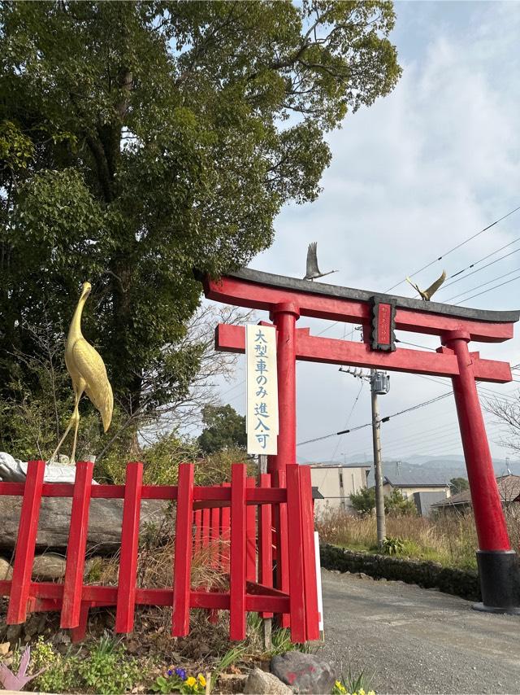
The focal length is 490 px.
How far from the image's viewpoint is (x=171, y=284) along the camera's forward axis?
802cm

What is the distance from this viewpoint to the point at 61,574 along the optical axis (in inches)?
137

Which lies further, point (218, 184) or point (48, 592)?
point (218, 184)

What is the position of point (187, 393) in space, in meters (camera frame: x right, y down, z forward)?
(-1.37, 0.87, 9.17)

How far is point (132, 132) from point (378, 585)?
9576 mm

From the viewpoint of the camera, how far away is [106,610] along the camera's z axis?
3.42 meters

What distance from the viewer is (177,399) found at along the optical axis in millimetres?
9227

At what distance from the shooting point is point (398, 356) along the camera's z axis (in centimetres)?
737

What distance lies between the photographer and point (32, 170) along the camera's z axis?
27.3ft

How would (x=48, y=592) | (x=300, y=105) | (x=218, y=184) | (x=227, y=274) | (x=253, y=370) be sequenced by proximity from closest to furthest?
(x=48, y=592) → (x=253, y=370) → (x=227, y=274) → (x=218, y=184) → (x=300, y=105)

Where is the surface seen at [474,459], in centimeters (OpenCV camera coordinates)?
(321, 167, 723)

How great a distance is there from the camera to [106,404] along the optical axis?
4785 mm

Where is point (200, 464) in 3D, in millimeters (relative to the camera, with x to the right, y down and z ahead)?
(-987, 1927, 8016)

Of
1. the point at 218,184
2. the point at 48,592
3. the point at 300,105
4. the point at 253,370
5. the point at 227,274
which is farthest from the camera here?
the point at 300,105

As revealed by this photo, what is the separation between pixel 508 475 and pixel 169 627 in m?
25.3

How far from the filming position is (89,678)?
2.70 metres

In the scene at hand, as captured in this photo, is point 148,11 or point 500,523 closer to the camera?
point 500,523

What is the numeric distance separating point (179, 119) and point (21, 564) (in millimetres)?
6157

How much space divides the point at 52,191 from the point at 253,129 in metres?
4.03

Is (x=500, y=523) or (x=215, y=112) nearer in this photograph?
(x=500, y=523)

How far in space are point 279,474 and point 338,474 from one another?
126ft

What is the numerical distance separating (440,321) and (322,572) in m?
7.12

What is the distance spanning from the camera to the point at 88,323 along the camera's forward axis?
25.3 ft
